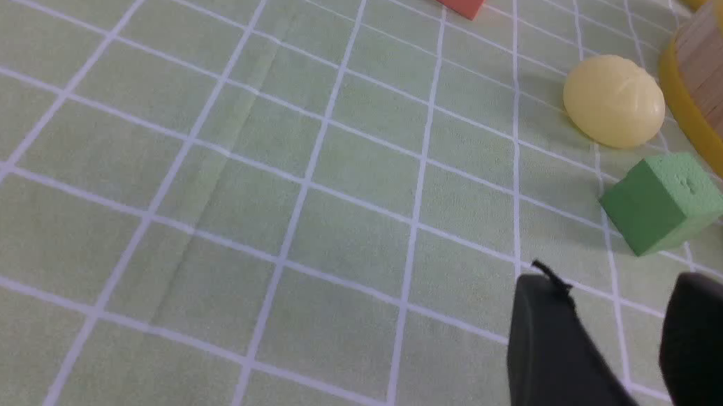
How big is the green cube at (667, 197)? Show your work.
Actual size ≈ 4.8 cm
Opposite edges: (621, 232), (704, 171)
Size in the image = √((704 − 621)² + (232 − 171)²) = 103 px
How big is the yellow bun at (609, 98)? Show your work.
Actual size ≈ 5.5 cm
Opposite edges: (570, 72), (657, 131)
Size in the image = √((657 − 570)² + (131 − 72)²) = 105 px
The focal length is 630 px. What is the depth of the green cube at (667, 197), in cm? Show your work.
Distance = focal length × actual size ÷ size in the image = 630 × 4.8 ÷ 103 = 29.4 cm
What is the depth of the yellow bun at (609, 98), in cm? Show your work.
Distance = focal length × actual size ÷ size in the image = 630 × 5.5 ÷ 105 = 33.0 cm
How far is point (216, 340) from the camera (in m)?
0.198
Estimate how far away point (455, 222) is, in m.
0.269
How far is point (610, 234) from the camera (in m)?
0.301
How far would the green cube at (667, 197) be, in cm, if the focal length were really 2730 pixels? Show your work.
Distance = focal length × actual size ÷ size in the image = 2730 × 4.8 ÷ 103 = 127.2 cm
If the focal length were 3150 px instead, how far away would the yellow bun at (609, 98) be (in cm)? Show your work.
Distance = focal length × actual size ÷ size in the image = 3150 × 5.5 ÷ 105 = 165.0 cm
